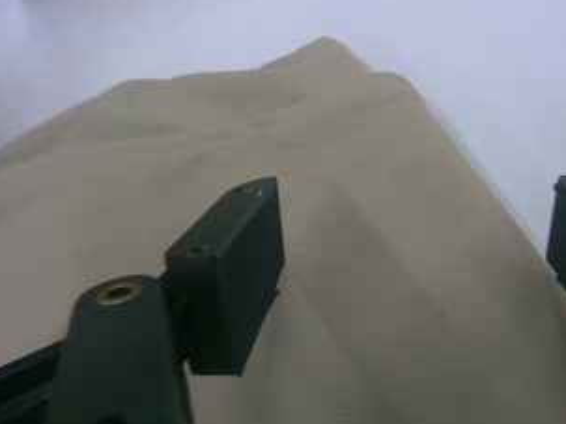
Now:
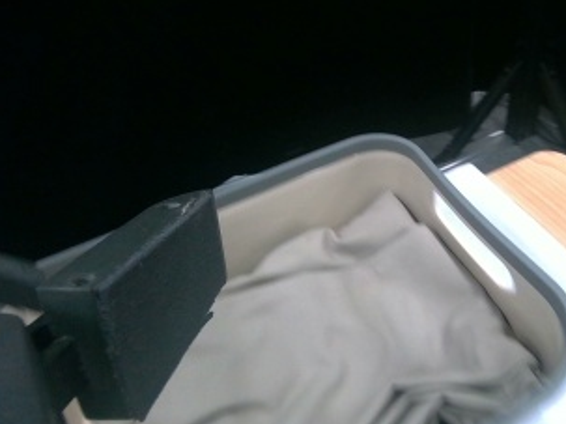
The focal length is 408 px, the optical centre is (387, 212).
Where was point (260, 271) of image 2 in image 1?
out of view
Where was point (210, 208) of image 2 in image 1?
on the gripper
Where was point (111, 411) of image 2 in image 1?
on the gripper
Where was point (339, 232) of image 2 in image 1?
out of view
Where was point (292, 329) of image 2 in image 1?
out of view
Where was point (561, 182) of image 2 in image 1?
out of view
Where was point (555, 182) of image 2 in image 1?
out of view
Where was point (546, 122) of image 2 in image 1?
out of view
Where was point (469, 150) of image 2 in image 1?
out of view
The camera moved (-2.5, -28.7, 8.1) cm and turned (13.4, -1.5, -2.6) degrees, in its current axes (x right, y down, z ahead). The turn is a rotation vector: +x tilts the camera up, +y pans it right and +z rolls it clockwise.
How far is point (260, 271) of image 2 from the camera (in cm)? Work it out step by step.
Match in image 1: out of view, so can't triangulate
Depth ~ 27.6 cm
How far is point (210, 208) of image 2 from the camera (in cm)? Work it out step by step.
Match in image 1: it moves with the camera, so can't triangulate
Depth ~ 8.6 cm
